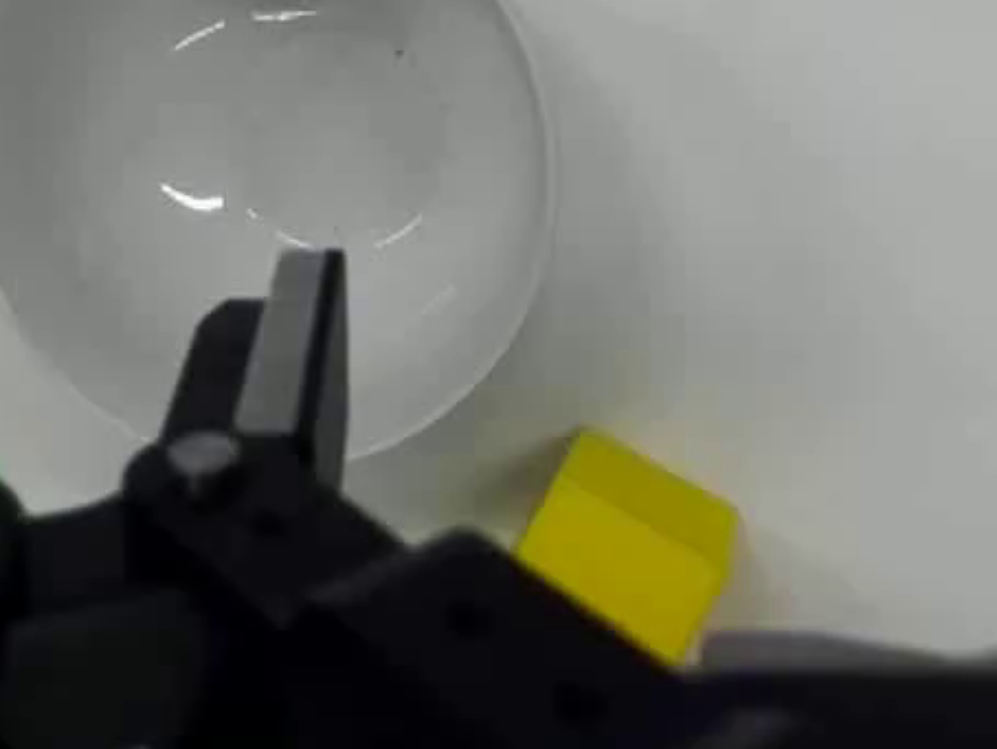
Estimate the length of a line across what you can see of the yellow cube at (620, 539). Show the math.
Actual size ~ 5.0 cm
Edges: (544, 497), (717, 593)
Size in pixels = sqrt((717 - 544)**2 + (593 - 497)**2) = 198 px
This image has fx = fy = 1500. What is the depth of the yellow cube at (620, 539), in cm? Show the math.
Depth = focal length * actual size / size in pixels = 1500 * 5.0 / 198 = 37.9 cm
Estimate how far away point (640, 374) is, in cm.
43.1
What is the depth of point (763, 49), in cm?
41.4
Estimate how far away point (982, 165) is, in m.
0.405
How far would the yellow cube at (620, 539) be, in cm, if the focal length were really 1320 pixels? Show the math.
Depth = focal length * actual size / size in pixels = 1320 * 5.0 / 198 = 33.3 cm
